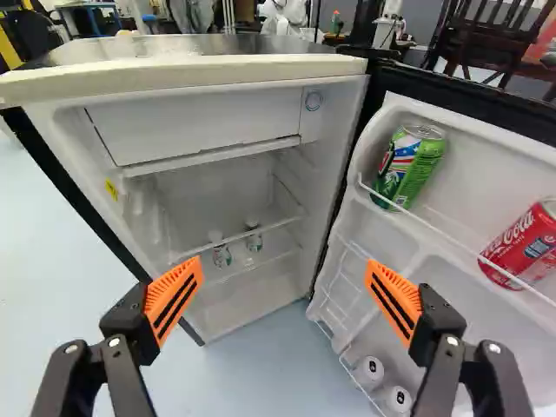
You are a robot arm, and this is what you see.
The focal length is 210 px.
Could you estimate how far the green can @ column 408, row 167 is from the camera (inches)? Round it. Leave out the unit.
11

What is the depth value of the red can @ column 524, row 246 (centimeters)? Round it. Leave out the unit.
21

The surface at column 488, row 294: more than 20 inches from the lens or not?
No.

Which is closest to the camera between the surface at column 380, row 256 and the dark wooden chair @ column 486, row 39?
surface at column 380, row 256

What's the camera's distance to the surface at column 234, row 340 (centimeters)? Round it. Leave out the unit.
72

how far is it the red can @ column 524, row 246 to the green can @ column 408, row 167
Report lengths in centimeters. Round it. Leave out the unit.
14

